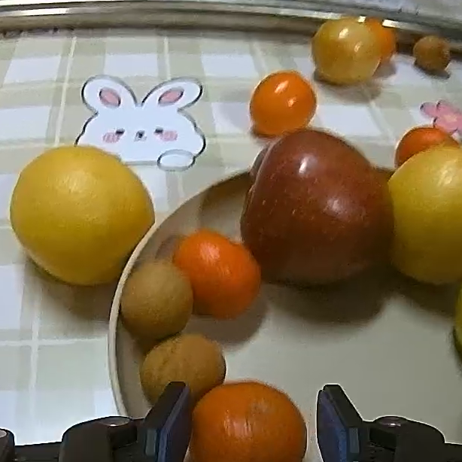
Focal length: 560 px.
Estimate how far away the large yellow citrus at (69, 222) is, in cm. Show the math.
Physical size ≈ 5.2 cm
Edge pixels: (39, 269), (115, 155)
Apparent size = sqrt((115 - 39)^2 + (269 - 155)^2) = 137 px
Distance from the camera = focal length * physical size / apparent size = 560 * 5.2 / 137 = 21.3 cm
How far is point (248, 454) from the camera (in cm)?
14.5
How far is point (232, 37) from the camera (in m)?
0.384
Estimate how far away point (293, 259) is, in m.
0.203
